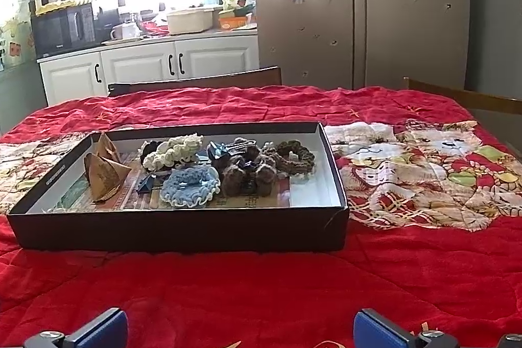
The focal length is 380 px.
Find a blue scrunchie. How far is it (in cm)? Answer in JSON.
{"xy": [189, 187], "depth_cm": 40.7}
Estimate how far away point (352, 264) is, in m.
0.300
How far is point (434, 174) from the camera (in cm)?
42.2
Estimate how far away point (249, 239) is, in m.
0.316
